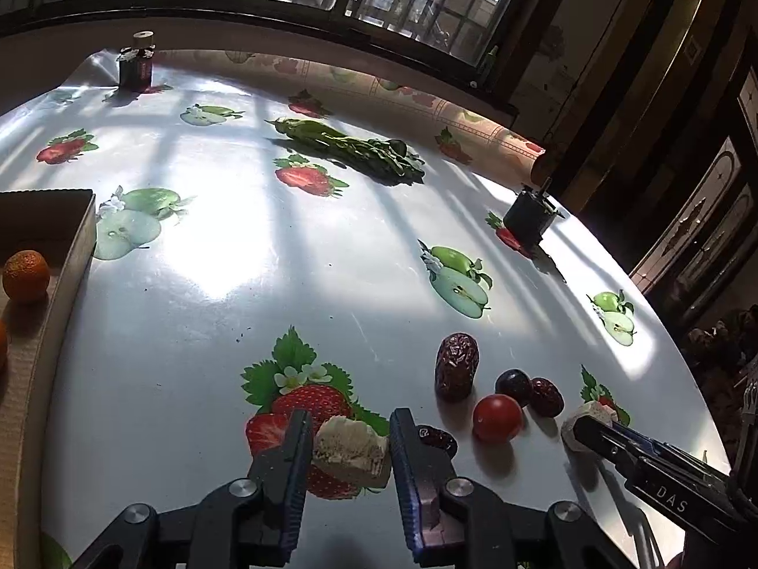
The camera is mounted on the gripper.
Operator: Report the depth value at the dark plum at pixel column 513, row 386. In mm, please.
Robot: About 210 millimetres from the camera.
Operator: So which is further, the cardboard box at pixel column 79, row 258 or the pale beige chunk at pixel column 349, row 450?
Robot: The cardboard box.
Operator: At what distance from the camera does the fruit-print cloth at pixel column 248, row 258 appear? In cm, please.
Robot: Estimated at 22.6 centimetres.
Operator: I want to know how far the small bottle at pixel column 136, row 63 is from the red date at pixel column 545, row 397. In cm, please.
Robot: Roughly 65.0 centimetres in a straight line.
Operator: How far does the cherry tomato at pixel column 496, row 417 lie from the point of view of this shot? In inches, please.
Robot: That's 7.1 inches.
